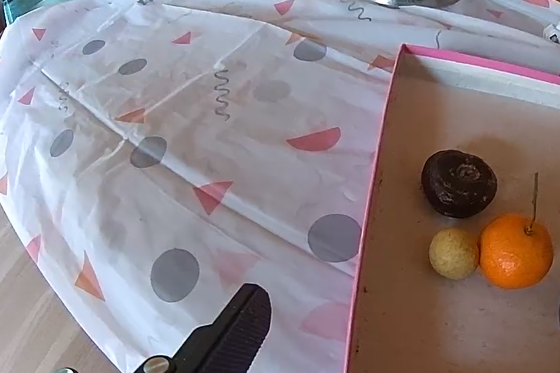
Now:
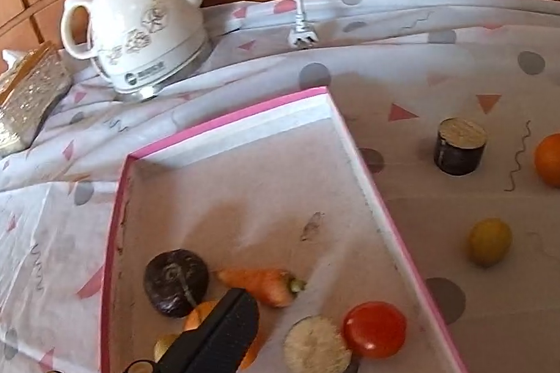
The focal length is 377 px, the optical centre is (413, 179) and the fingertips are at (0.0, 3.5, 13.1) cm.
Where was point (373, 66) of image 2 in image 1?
out of view
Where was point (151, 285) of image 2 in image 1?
[441, 173]
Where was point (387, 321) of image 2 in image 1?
out of view
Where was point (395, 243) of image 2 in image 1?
out of view
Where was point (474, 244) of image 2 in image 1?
out of view
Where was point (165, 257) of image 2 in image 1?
[461, 155]
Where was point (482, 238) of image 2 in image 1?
out of view
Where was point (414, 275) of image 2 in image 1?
out of view
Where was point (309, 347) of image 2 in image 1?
out of view
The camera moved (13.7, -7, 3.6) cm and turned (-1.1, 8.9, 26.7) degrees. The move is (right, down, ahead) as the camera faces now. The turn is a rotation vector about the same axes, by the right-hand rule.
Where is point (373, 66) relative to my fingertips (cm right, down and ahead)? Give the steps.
Same point in image 1: out of view, so can't triangulate
Depth ≈ 35.0 cm
Right of the camera ≈ -3.9 cm
Down from the camera ≈ -11.0 cm
Offset = (right, down, depth) - fingertips = (-3.9, -11.0, 35.0) - (0.0, 3.5, 13.1) = (-3.9, -14.5, 21.9) cm
Is that point where the fingertips would close? no
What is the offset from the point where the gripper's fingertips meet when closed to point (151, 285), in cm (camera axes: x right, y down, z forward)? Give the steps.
Same point in image 1: (441, 173)
Lens distortion: too large to triangulate
Depth ≈ 17.9 cm
Right of the camera ≈ -15.8 cm
Down from the camera ≈ 6.3 cm
Offset = (right, down, depth) - fingertips = (-15.8, 6.3, 17.9) - (0.0, 3.5, 13.1) = (-15.8, 2.8, 4.8) cm
Is that point where the fingertips would close? no
